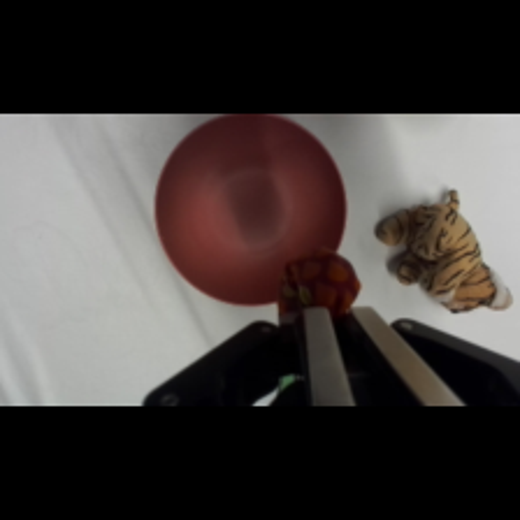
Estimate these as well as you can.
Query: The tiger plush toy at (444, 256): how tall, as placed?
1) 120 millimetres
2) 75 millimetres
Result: 2
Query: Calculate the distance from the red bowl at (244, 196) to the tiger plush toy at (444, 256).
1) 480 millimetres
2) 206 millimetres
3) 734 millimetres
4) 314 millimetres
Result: 2
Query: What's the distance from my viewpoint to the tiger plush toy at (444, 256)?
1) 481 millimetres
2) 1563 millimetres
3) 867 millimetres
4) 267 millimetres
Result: 4
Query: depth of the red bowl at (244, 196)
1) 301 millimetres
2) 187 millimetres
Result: 1
